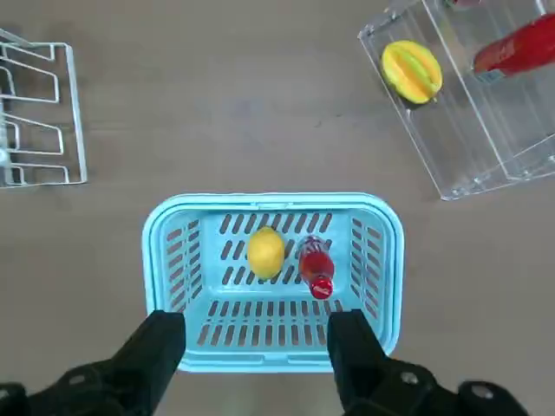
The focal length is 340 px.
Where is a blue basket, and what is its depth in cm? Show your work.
Location: (270, 202)
Edge pixels: (144, 282), (402, 282)
Size in pixels = 402 - 144 = 258 px
True size ≈ 32.4 cm
Depth = focal length · true size / size in pixels = 340 · 32.4 / 258 = 42.7 cm
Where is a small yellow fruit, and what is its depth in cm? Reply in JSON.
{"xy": [266, 251], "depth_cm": 53.8}
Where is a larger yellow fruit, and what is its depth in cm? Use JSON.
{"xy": [412, 71], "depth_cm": 48.8}
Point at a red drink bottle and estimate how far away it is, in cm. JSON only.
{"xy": [316, 264], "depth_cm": 45.7}
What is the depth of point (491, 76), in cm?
44.6
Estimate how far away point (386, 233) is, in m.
0.422
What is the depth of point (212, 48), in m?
0.544
